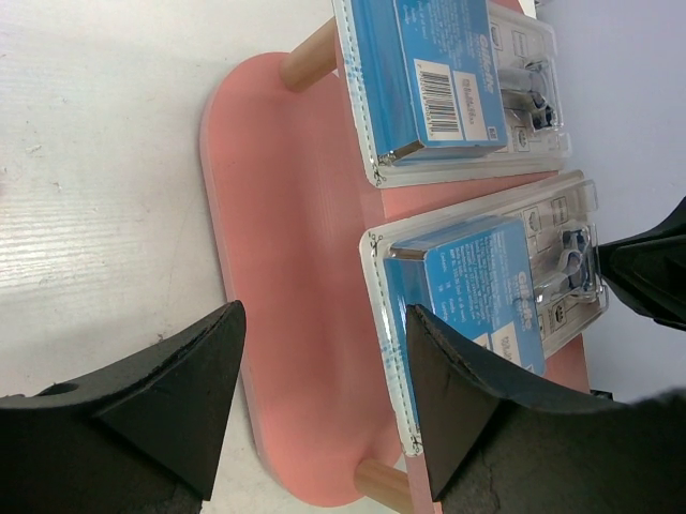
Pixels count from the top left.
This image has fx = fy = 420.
If you measured straight from point (280, 474) to the pink oval tier at (289, 214) with a ruler, what would you get (cm)?

~20.7 cm

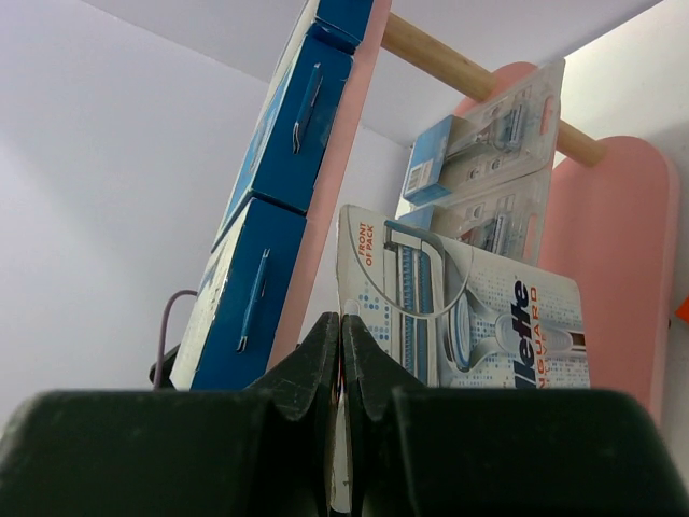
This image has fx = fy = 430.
If you measured straight from point (589, 47) to point (176, 100) with a ruler, what would you get (cm)?

~74.0 cm

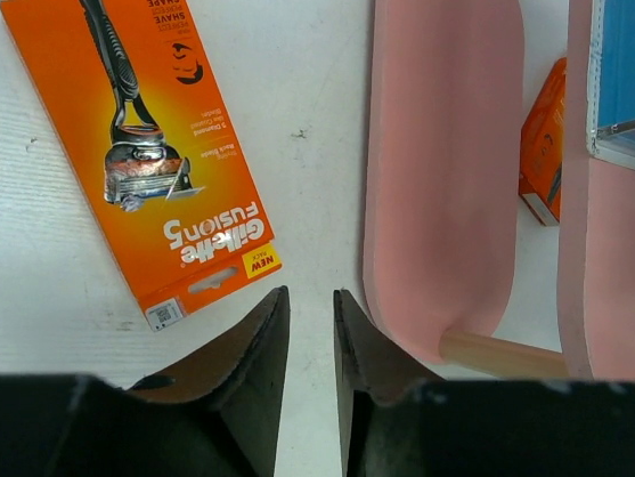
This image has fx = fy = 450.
If you measured straight from point (141, 201) to the orange pack at (137, 137) with a ruler, what would you get (cm)?

~3.8 cm

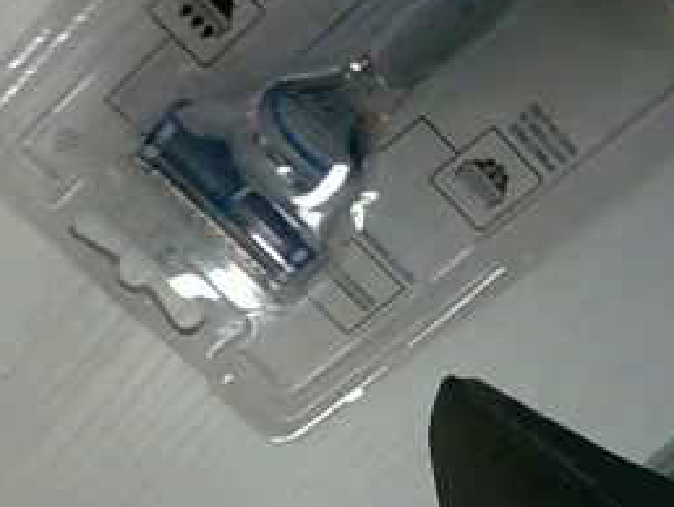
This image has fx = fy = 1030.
If you measured straight from point (445, 236) to point (137, 165) with a ruler, what would you get (cm)?

~6.4 cm

